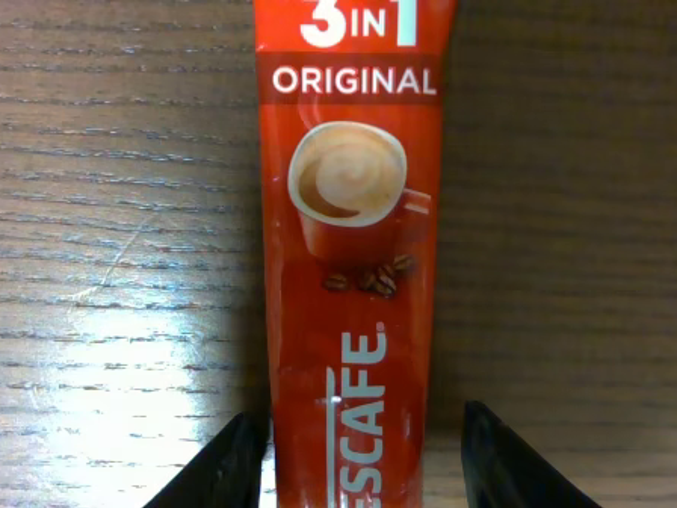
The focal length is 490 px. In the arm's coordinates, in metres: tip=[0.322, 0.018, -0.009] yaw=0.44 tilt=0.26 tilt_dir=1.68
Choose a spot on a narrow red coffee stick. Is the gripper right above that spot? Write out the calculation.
Narrow red coffee stick: pixel (352, 227)
Going straight down, the gripper lands at: (346, 450)
Offset right in the image ≈ 0.000 m
Offset up in the image ≈ 0.044 m
Image right, in the arm's axes = (cos(yaw), sin(yaw)) = (cos(0.44), sin(0.44)) = (0.905, 0.426)
Image up, in the arm's axes = (-sin(yaw), cos(yaw)) = (-0.426, 0.905)
Move = offset right × image right + offset up × image up = 0.000 × (0.905, 0.426) + 0.044 × (-0.426, 0.905) = (-0.019, 0.040) m
Target = tip + move = (0.322, 0.018) + (-0.019, 0.040) = (0.303, 0.058) m
Length of the move = √((-0.019)² + 0.040²) = 0.044 m
Lined up (within 0.02 m)? 0.044 ≥ 0.02, so no
